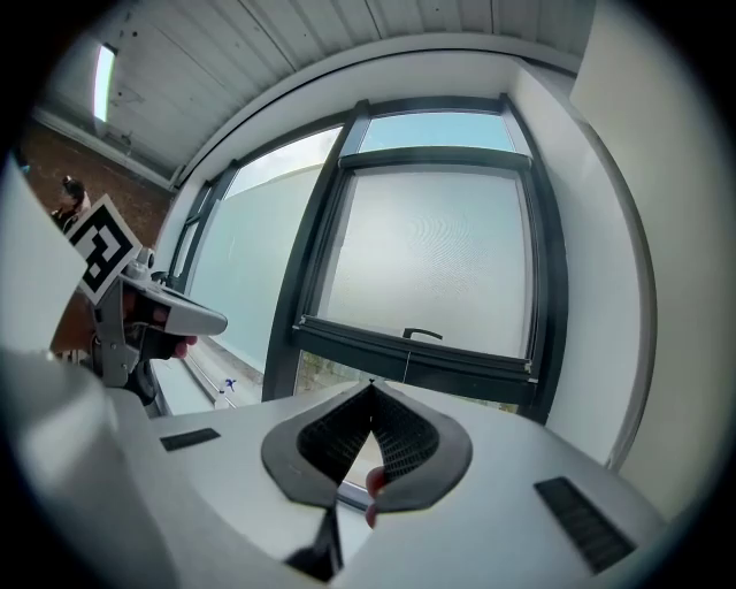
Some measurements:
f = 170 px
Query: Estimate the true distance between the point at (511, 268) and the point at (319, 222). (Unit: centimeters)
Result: Straight line: 76.0 centimeters.
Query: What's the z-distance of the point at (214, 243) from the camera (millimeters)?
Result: Close to 1191 millimeters.
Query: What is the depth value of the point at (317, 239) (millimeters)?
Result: Somewhere near 676 millimeters.
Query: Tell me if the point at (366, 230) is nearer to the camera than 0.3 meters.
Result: No
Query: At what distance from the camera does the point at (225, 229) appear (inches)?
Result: It's 45.4 inches away.
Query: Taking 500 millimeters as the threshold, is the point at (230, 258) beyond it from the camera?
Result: Yes
